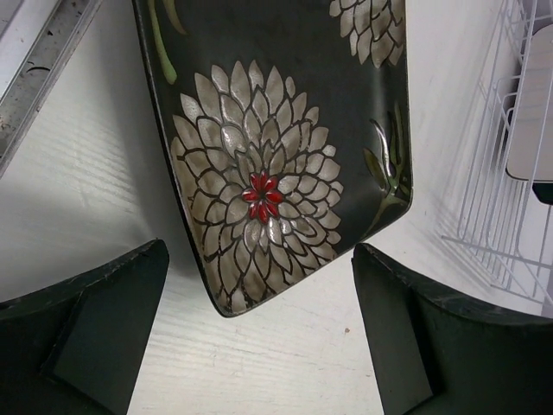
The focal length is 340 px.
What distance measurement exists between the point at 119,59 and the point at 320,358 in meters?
0.24

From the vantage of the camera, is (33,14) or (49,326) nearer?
(49,326)

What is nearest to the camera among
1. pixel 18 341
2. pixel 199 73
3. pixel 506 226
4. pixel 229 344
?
pixel 18 341

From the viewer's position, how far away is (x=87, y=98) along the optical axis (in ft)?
0.45

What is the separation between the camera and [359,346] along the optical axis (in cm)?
29.6

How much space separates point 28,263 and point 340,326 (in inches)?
8.69

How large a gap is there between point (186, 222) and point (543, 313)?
1.09 metres

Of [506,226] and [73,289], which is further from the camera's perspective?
[506,226]

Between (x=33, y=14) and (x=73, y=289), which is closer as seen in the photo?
(x=73, y=289)

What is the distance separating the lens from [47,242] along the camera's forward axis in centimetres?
13.4

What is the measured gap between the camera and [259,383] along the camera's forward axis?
0.723 feet

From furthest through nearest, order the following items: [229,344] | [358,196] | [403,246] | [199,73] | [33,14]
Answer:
[403,246] → [358,196] → [229,344] → [199,73] → [33,14]

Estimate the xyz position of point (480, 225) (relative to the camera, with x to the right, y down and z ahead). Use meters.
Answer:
(0.297, 0.020, 0.473)

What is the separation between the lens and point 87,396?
88mm

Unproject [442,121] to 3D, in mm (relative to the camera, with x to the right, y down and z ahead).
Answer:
(181, -93, 353)

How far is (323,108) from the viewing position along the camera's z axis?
8.51 inches

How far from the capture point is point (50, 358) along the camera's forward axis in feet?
0.24

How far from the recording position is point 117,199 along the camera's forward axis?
149 mm

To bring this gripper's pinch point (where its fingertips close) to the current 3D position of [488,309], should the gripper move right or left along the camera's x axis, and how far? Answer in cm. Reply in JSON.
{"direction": "right", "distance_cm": 5.5}

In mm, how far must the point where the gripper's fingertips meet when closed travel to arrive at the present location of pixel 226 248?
25

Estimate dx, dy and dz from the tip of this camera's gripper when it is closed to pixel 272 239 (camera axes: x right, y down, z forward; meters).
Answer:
(0.007, 0.000, 0.044)

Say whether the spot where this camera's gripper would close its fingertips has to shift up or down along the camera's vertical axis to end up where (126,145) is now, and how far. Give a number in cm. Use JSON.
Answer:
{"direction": "up", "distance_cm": 4.5}

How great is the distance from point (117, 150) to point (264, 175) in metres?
0.08

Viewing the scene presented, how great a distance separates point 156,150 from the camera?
0.520ft

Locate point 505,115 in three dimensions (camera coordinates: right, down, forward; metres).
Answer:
(0.336, -0.136, 0.479)

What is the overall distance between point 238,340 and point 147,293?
9.3cm

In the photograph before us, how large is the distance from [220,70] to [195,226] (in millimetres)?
76
